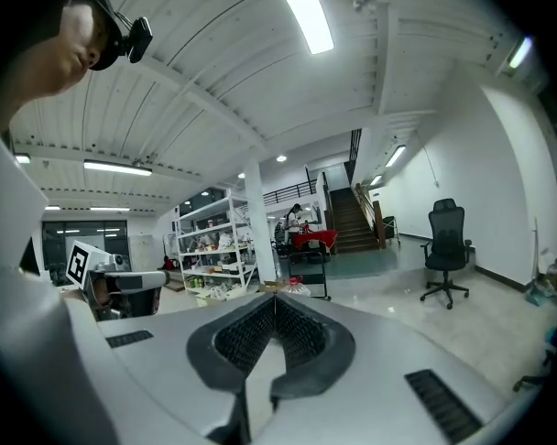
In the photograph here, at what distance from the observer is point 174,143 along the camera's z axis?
182.2 centimetres

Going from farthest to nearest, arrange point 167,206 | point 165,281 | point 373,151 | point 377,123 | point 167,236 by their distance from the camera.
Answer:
point 167,236 > point 167,206 > point 373,151 > point 377,123 > point 165,281

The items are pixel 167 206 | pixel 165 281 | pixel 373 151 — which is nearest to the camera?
pixel 165 281

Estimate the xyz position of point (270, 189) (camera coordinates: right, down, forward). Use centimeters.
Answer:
(-52.1, -217.7, 909.9)

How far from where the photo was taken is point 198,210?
2.499 metres

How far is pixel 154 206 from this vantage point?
13.872ft

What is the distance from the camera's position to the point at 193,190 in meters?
3.478

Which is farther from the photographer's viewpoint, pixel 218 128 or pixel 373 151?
pixel 373 151

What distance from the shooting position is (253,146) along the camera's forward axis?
8.255 feet

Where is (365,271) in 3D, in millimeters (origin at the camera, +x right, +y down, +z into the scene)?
(1462, 821, 2044)

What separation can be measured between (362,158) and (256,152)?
302.7cm

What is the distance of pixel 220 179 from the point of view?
3088 millimetres

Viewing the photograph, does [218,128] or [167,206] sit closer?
[218,128]

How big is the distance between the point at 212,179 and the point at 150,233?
4080mm

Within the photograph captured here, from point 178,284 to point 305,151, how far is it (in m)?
8.288

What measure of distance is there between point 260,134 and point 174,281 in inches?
188.49

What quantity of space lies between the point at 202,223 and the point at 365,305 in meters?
4.043

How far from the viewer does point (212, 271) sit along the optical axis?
2.358 m

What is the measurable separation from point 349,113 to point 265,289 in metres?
3.202

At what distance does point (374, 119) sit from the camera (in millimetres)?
1659

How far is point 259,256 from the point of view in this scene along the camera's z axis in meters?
2.431

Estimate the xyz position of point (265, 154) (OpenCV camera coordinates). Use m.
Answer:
(-0.250, -1.301, 2.474)

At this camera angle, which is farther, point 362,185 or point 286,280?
point 362,185
